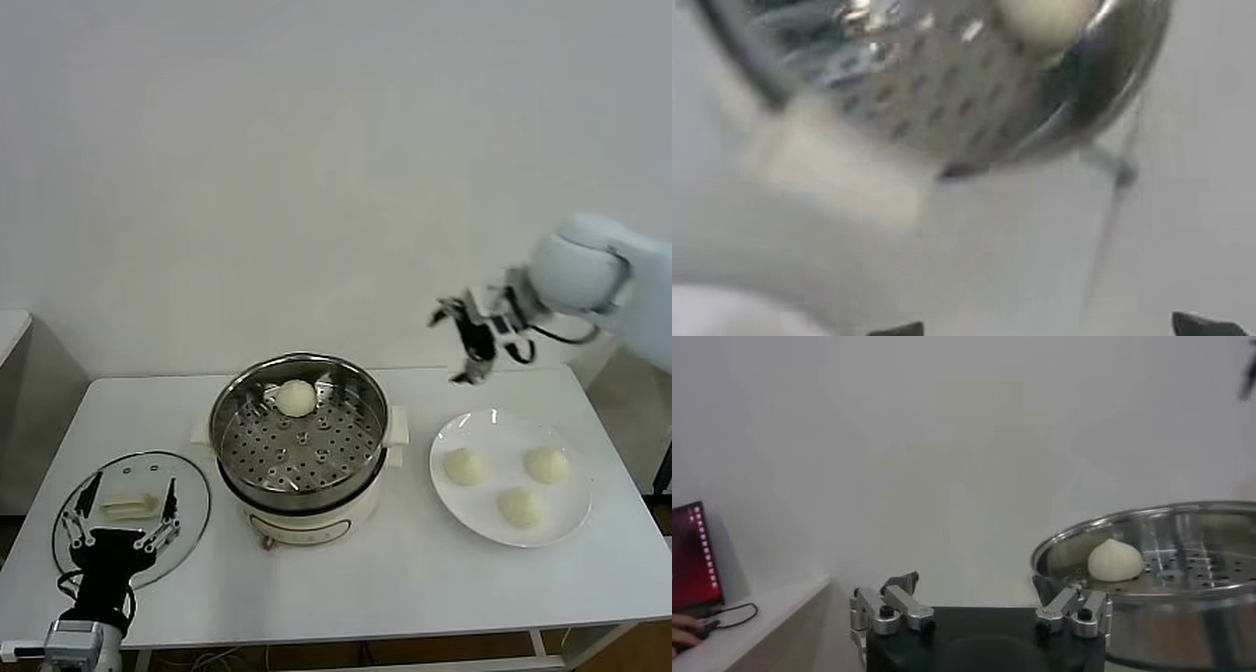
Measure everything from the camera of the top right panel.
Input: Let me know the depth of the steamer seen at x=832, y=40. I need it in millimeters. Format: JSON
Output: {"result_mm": 370}
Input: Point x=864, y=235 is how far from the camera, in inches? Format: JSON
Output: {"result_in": 20.7}
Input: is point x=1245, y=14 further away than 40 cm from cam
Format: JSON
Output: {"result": true}
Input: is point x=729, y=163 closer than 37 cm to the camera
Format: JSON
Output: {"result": false}
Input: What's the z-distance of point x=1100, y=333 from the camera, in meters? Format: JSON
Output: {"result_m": 0.617}
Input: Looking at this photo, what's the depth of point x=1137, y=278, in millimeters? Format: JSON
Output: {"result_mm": 595}
